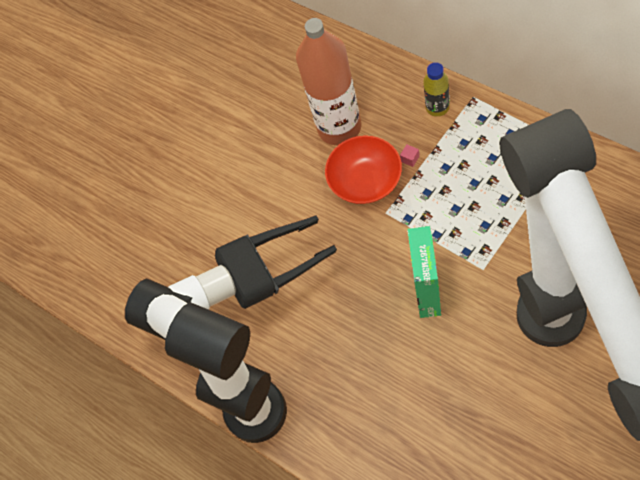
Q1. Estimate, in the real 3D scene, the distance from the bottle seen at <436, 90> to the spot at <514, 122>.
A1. 0.17 m

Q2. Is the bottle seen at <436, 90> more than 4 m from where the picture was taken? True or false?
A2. false

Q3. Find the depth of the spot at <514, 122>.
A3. 1.68 m

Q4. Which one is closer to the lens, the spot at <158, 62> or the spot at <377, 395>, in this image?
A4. the spot at <377, 395>

